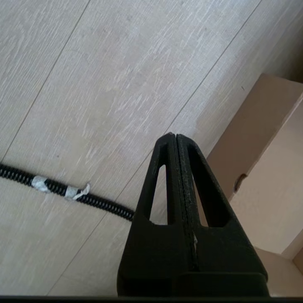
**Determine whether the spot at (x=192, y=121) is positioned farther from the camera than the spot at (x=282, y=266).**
No.

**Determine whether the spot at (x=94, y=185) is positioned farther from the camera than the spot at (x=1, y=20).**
Yes.

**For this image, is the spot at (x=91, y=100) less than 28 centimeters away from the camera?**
No.

